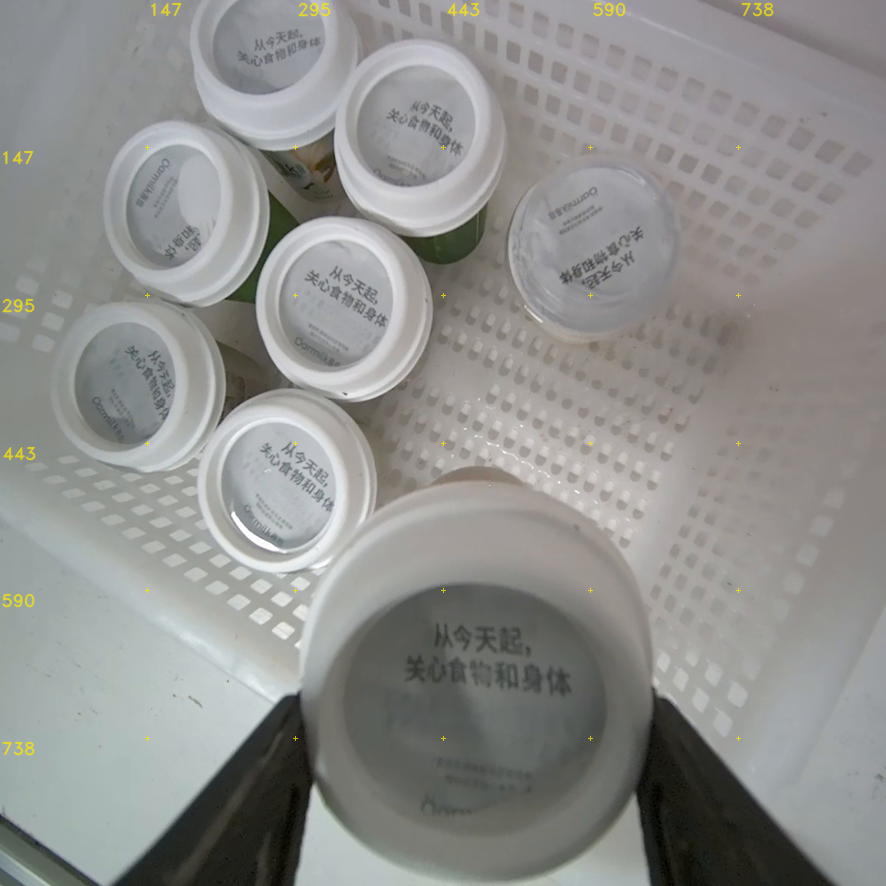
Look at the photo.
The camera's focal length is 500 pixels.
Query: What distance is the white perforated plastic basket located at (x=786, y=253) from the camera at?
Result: 22.3 centimetres
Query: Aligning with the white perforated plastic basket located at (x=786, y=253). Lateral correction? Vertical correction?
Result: right by 14.3 centimetres, up by 5.8 centimetres
